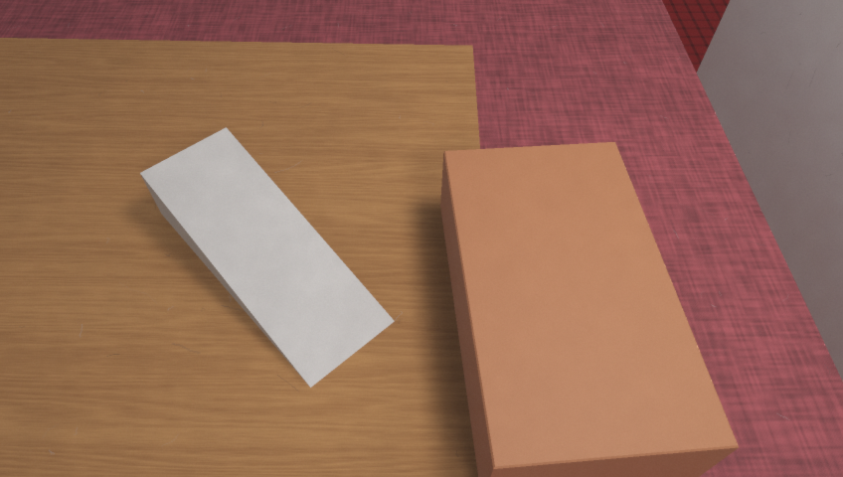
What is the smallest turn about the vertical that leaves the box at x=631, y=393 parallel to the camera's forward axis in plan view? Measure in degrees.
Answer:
6
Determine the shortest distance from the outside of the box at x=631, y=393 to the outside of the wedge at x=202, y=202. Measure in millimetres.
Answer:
37
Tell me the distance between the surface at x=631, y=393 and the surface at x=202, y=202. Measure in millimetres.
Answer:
270
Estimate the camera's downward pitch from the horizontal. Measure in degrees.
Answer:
53
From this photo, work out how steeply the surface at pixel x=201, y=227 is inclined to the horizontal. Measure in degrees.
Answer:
13
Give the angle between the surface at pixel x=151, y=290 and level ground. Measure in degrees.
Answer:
0
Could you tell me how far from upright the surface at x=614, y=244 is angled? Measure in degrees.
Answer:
90
